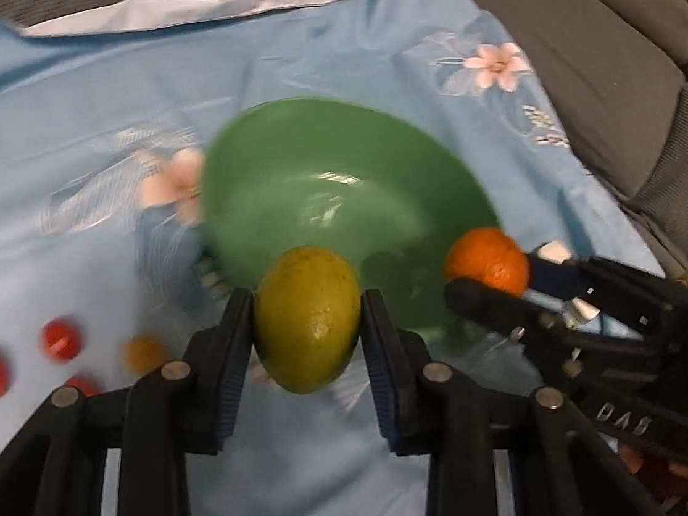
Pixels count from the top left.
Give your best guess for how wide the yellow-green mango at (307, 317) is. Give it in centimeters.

3.1 cm

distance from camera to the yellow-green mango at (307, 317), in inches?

3.9 in

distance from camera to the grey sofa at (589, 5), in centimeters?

57.8 cm

